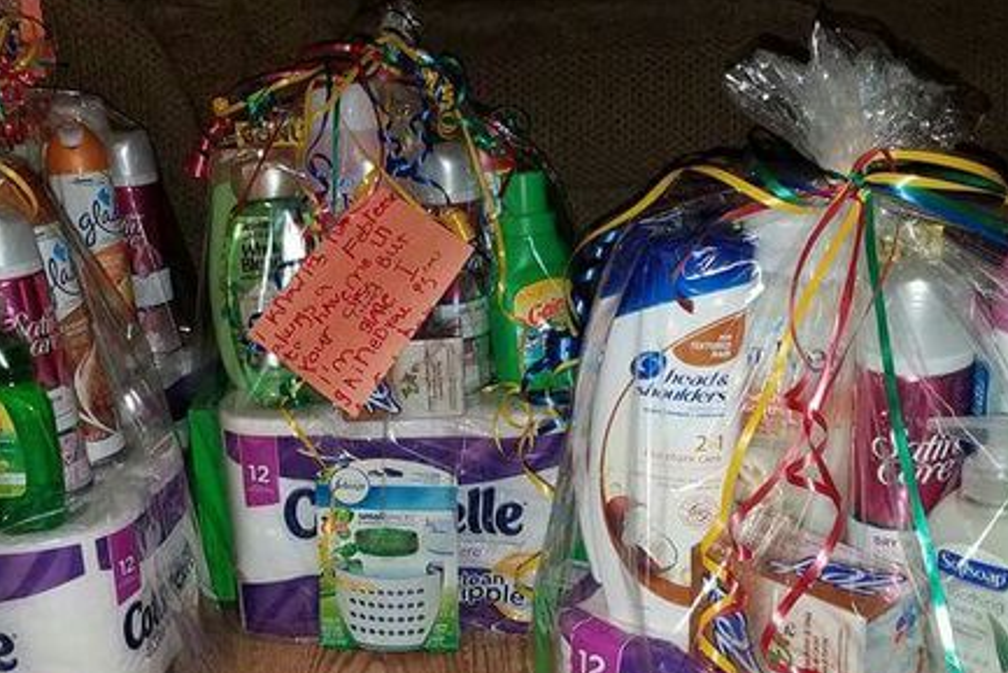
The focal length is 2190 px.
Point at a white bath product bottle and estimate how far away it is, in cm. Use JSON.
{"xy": [666, 420], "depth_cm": 118.9}
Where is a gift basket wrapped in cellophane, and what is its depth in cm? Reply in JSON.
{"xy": [878, 594], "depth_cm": 111.8}
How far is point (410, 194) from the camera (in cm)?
147.4
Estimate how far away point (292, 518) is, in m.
1.564
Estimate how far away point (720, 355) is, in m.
1.169
